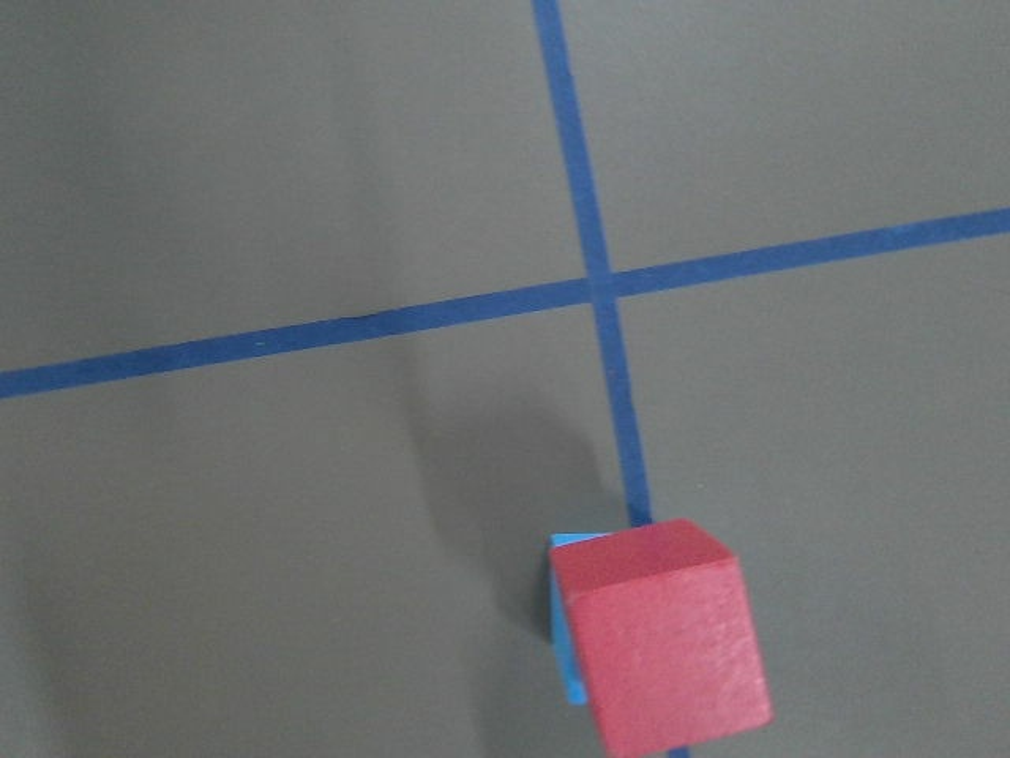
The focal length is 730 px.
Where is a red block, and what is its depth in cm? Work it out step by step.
Location: (654, 596)
Endpoints: (578, 657), (750, 614)
Span in the image = sqrt((750 - 578)^2 + (657 - 614)^2) = 177 px
Actual span: about 4.9 cm
Depth = focal length * actual span / span in the image = 730 * 4.9 / 177 = 20.2 cm
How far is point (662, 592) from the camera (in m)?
0.202
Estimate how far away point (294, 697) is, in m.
0.274
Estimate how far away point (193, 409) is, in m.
0.264
